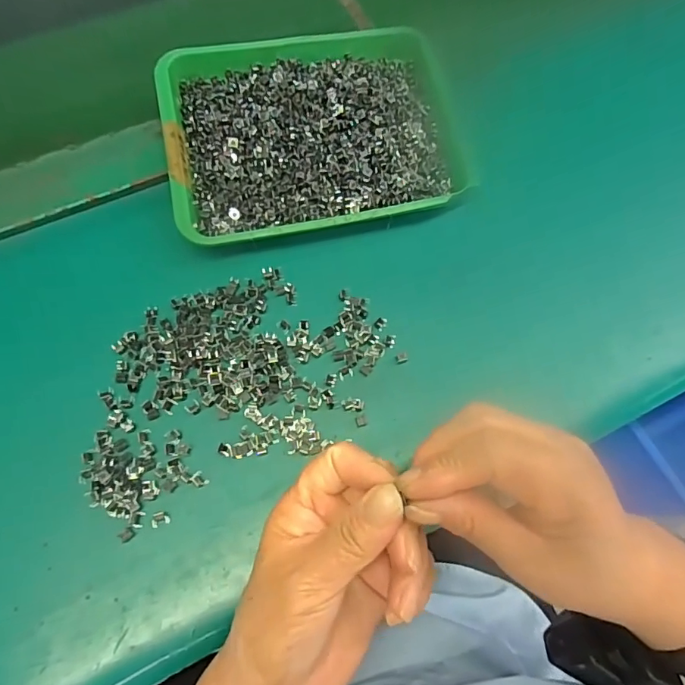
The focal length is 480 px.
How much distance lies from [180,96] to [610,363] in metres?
0.764

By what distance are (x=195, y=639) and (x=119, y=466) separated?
0.104 m

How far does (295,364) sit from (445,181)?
0.178 metres

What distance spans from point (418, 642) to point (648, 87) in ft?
2.494

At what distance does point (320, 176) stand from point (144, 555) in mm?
266

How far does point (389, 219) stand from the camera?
34.2 cm

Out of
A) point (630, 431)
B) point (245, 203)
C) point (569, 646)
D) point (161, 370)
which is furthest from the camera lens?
point (630, 431)

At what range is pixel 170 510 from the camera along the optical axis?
0.277 m

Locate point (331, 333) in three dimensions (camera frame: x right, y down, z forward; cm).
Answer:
(-0.7, -0.6, 32.0)

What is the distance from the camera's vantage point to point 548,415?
894mm

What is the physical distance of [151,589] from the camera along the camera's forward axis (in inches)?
10.43

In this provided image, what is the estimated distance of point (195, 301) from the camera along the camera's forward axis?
1.068 ft

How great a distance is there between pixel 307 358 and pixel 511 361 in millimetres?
726

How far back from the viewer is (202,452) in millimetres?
290

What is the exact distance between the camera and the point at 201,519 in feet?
0.910

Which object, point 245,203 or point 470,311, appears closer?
point 245,203

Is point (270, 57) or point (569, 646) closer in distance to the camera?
point (569, 646)

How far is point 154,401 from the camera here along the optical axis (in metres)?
0.299

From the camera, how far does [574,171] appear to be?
2.660ft

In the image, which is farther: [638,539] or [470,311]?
[470,311]

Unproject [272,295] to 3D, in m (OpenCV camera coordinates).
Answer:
(-0.048, -0.032, 0.330)

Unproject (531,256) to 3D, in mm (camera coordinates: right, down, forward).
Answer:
(355, -161, 910)

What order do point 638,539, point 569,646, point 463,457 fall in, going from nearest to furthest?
1. point 463,457
2. point 638,539
3. point 569,646
